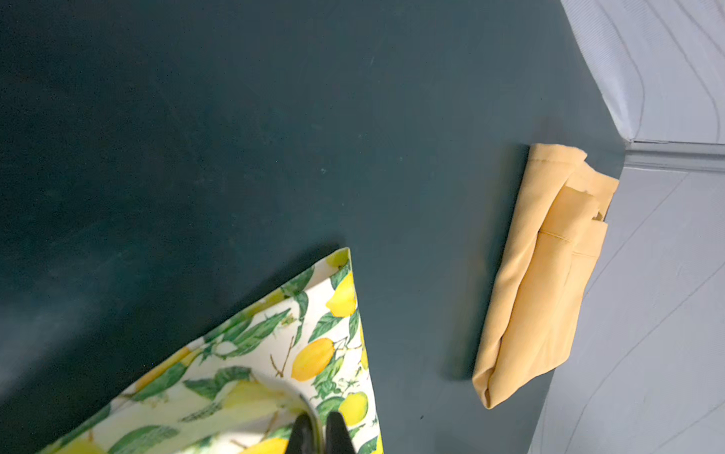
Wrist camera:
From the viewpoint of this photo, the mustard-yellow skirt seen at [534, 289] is 0.296 m away.
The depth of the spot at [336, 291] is 0.152 m.
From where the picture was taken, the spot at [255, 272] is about 0.130 m away.
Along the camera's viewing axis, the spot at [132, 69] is 0.090 m out.
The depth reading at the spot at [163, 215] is 0.102 m.
